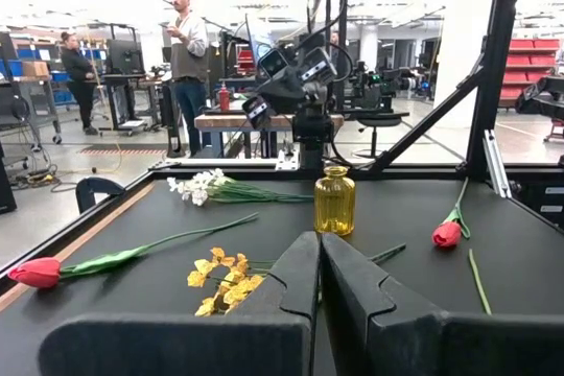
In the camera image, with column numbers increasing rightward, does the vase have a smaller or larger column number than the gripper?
Larger

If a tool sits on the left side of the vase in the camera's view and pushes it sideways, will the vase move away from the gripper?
Yes

